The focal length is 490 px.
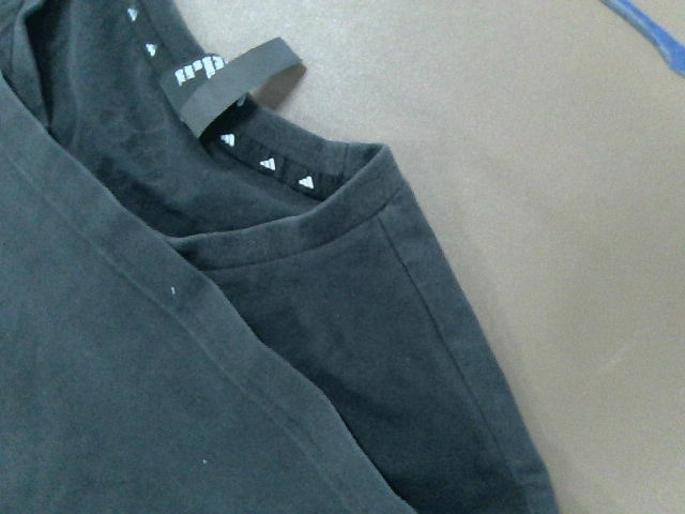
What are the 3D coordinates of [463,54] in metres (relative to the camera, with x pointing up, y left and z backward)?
(0.081, -0.049, -0.200)

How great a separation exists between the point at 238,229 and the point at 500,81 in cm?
12.1

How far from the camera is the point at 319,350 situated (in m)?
0.196

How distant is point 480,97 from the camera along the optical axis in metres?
0.197

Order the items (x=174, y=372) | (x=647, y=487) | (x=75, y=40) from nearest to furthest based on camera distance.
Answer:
(x=647, y=487), (x=174, y=372), (x=75, y=40)

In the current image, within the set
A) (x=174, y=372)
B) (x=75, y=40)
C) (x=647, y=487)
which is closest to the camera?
(x=647, y=487)

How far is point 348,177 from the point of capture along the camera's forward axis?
0.651ft

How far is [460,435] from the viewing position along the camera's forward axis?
0.184m

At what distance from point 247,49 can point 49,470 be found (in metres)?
0.199

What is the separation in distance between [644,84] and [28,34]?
0.269 m

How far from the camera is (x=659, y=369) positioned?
0.580ft

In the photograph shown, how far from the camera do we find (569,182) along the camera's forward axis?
7.42 inches

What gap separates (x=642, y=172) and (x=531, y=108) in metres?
0.047

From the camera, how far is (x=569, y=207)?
187mm

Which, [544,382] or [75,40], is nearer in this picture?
[544,382]

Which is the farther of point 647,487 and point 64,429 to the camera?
point 64,429

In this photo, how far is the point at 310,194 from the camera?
204 mm

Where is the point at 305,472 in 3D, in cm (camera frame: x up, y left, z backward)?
(-8.3, 1.5, -19.0)

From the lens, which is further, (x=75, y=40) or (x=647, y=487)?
(x=75, y=40)

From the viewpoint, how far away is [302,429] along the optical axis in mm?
191

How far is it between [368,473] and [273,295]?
3.05 inches

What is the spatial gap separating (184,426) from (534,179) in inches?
6.69

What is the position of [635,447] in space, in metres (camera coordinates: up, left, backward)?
(-0.068, -0.104, -0.176)
